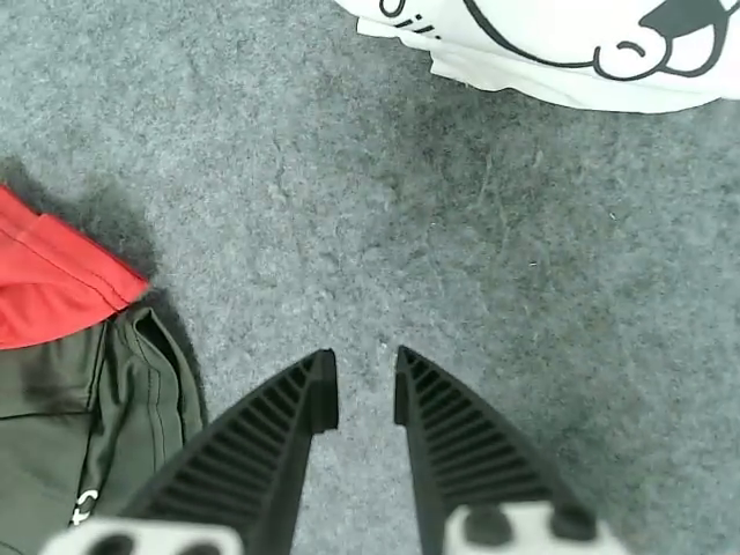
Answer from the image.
How far does the surface at (732, 231) lie from the point of view of this shot in centimetres? Just the number.
23.5
Find the depth of the surface at (486, 101). [centimetres] Just the number.
25.1
What is the distance between the camera and the surface at (69, 464) in centimetres? Just the number.
25.9
how far is it the surface at (508, 310) to the surface at (69, 464)
[centimetres] Just the number.
22.8
Let me know the depth of the surface at (594, 251). [centimetres] Just the number.
24.4
Estimate how far the surface at (616, 526) lies from the surface at (594, 251) in the physical scene. [centimetres] Just the number.
12.9
